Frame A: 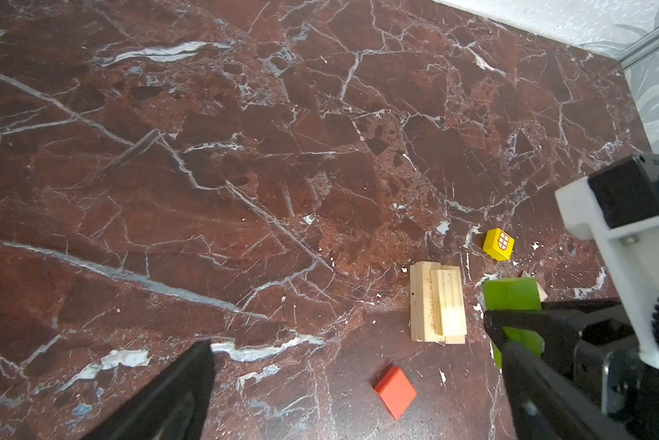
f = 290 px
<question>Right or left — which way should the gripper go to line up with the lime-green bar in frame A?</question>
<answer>Right</answer>
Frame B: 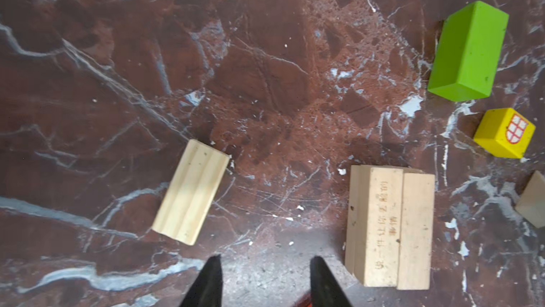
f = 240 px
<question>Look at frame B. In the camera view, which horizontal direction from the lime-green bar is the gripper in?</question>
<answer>Left</answer>
